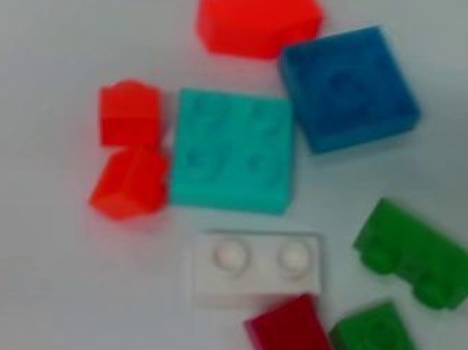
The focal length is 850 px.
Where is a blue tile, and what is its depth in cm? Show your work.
Pixel: (350, 96)
Edge pixels: (292, 104), (400, 73)
Size in the image = √((400 − 292)² + (104 − 73)²) = 112 px
Physical size ≈ 3.3 cm
Depth = focal length × physical size / size in the image = 850 × 3.3 / 112 = 25.0 cm
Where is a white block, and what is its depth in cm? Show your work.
Pixel: (241, 269)
Edge pixels: (191, 269), (319, 269)
Size in the image = 319 − 191 = 128 px
Physical size ≈ 3.2 cm
Depth = focal length × physical size / size in the image = 850 × 3.2 / 128 = 21.2 cm
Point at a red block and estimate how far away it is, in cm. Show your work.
Pixel: (250, 18)
Edge pixels: (201, 38), (316, 1)
Size in the image = √((316 − 201)² + (38 − 1)²) = 121 px
Physical size ≈ 3.5 cm
Depth = focal length × physical size / size in the image = 850 × 3.5 / 121 = 24.6 cm
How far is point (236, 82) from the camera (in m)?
0.248
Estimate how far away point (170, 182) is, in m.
0.219
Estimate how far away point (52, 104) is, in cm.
23.5
